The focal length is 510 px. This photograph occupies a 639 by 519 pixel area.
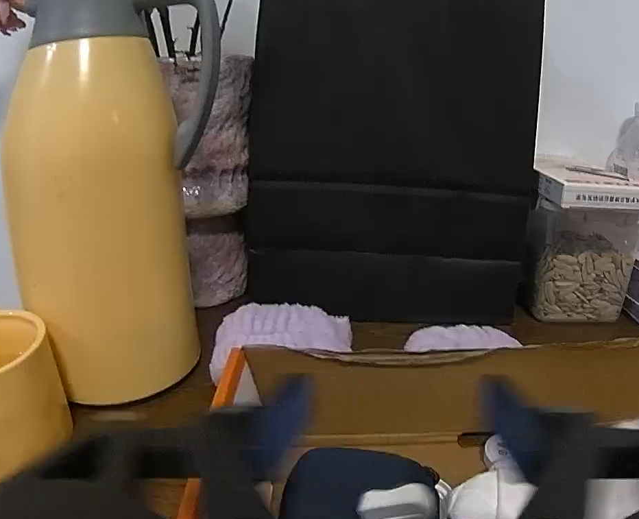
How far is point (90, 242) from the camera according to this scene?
30.2 cm

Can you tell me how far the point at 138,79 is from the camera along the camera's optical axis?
30.6 centimetres

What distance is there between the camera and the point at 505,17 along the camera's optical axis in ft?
1.221

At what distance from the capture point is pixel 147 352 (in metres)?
0.340

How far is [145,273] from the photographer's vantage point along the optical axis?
13.04 inches

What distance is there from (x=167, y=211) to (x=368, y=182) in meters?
0.180

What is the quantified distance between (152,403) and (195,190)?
18.8 centimetres

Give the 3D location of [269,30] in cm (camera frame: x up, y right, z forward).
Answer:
(19.6, -4.9, 40.9)

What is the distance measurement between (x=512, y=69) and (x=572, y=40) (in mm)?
162

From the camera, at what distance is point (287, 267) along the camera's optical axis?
1.534ft

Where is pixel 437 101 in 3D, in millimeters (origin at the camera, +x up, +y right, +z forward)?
(134, 97, 408)

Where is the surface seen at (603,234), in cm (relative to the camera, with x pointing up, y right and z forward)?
(2.3, 25.8, 41.5)

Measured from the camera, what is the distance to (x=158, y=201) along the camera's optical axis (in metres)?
0.330

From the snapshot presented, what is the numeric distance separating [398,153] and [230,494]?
1.265 ft

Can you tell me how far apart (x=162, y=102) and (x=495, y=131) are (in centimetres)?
26.9

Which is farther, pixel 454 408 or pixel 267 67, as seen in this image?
pixel 267 67

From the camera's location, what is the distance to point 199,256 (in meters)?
0.474

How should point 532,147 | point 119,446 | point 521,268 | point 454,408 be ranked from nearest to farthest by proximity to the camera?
1. point 119,446
2. point 454,408
3. point 532,147
4. point 521,268

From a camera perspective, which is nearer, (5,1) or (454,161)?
(5,1)

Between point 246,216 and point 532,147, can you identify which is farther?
point 246,216

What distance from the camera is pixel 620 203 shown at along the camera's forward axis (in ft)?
1.221

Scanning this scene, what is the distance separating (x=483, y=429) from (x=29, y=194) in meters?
0.326

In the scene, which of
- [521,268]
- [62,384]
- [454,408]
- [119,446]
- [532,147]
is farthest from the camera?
[521,268]
